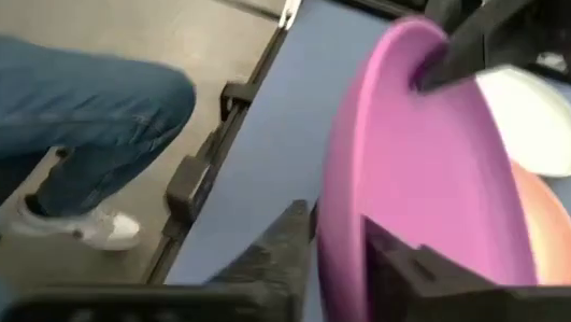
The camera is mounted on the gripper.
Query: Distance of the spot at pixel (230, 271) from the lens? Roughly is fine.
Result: 0.06 meters
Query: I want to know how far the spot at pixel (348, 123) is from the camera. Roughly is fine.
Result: 0.10 meters
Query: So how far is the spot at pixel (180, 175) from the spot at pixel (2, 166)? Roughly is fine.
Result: 0.57 meters
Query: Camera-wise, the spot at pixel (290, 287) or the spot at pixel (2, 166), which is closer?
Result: The spot at pixel (290, 287)
